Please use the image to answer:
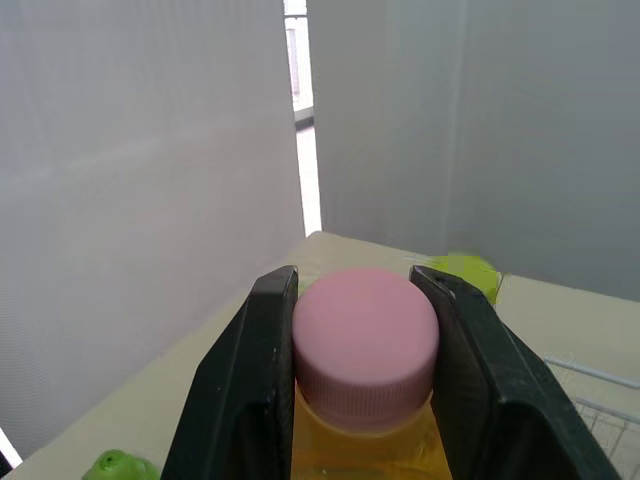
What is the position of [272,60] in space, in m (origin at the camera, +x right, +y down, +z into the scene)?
(-0.096, -0.348, 0.759)

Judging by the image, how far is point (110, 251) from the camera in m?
0.592

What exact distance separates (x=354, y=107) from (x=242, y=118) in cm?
23.7

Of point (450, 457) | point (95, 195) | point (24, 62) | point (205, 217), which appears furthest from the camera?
point (205, 217)

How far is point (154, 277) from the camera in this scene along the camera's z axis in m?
0.665

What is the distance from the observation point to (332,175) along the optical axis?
0.917 meters

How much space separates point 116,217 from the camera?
58.7 cm

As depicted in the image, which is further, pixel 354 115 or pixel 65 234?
pixel 354 115

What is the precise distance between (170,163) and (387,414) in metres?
0.641

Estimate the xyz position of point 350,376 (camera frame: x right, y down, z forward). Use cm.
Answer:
(0.5, 2.4, 6.9)

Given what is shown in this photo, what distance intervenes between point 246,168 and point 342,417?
73.7 cm

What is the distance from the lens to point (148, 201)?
62.2 cm

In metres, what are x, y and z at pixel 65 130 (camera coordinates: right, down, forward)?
(-0.331, -0.141, 0.502)

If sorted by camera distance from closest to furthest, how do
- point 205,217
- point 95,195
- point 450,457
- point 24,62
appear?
point 450,457, point 24,62, point 95,195, point 205,217

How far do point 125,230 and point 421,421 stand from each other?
61.7 centimetres

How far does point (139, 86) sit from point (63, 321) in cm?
35.8

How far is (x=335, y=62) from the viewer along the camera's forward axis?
799 mm

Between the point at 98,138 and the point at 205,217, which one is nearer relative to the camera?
the point at 98,138

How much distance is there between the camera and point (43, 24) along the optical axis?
0.456 metres

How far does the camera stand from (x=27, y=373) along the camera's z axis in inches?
21.38

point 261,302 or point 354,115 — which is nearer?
point 261,302

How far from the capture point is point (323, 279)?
0.288ft

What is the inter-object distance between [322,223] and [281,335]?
0.938 meters
